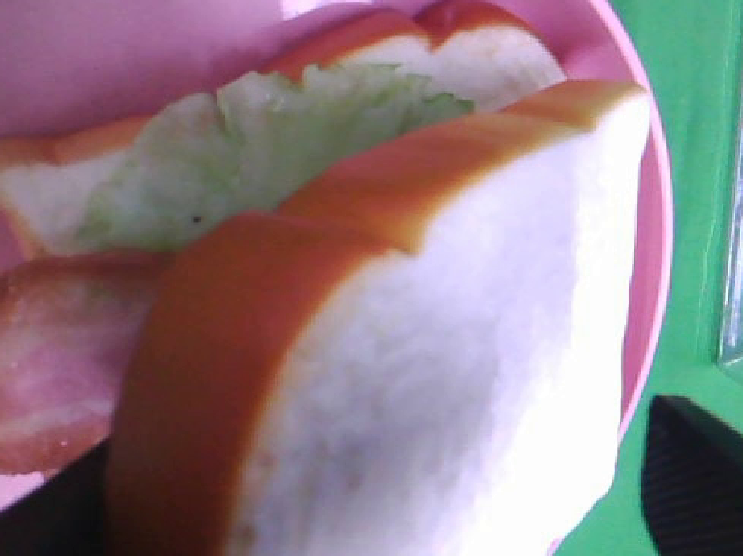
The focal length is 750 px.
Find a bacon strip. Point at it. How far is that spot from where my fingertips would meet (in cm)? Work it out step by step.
Where the fingertips would meet: at (415, 452), depth: about 12.1 cm
Bacon strip: at (52, 327), depth: about 13.1 cm
Ahead = object depth - fingertip depth = 13.1 - 12.1 = 1.0 cm
Right of the fingertips: about -6.3 cm
Down from the fingertips: about -1.9 cm
Distance = sqrt(ahead^2 + right^2 + down^2) = sqrt(1.0^2 + (-6.3)^2 + (-1.9)^2) = 6.7 cm
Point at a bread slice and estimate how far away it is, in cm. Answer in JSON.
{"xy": [477, 53], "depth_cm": 17.1}
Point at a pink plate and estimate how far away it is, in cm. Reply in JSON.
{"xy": [70, 26], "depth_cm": 13.9}
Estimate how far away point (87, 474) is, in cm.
9.2
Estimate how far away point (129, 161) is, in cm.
13.7
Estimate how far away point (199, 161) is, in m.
0.142
